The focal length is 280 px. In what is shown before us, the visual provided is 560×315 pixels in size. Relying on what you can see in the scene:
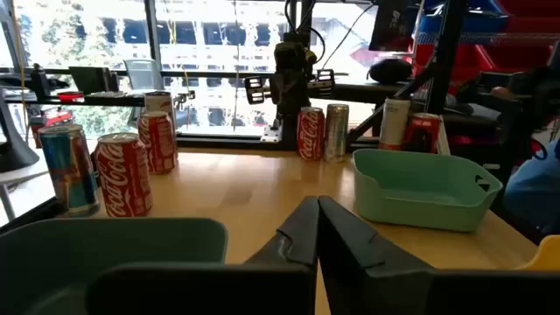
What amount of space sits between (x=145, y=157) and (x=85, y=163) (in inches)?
3.38

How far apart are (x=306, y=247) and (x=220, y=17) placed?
10.685ft

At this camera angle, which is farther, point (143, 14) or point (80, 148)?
point (143, 14)

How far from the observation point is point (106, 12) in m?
2.820

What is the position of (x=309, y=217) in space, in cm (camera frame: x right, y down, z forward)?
(0.8, 1.7, 8.4)

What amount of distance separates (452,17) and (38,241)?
0.797m

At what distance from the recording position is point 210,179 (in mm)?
568

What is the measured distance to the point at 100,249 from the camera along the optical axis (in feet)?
0.968

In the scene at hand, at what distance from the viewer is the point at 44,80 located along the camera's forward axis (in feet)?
6.725

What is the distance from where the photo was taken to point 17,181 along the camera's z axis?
3.465 feet

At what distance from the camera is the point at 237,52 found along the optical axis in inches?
118.17

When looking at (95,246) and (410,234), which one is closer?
(95,246)

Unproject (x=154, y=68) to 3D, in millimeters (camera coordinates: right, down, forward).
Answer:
(-1386, -992, 3046)

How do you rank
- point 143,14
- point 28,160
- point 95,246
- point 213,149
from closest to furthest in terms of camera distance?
point 95,246 → point 213,149 → point 28,160 → point 143,14

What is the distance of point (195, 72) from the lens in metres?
3.068

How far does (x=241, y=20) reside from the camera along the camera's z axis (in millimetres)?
2914

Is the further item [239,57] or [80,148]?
[239,57]

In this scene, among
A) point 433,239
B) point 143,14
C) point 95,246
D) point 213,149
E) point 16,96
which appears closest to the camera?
point 95,246

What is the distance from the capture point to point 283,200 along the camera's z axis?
19.55 inches

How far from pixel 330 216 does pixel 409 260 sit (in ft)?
0.093

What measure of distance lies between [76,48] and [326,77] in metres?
3.356

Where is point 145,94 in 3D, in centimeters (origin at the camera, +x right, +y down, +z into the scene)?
(-29.3, -14.0, 60.2)

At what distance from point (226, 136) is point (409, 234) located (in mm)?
552
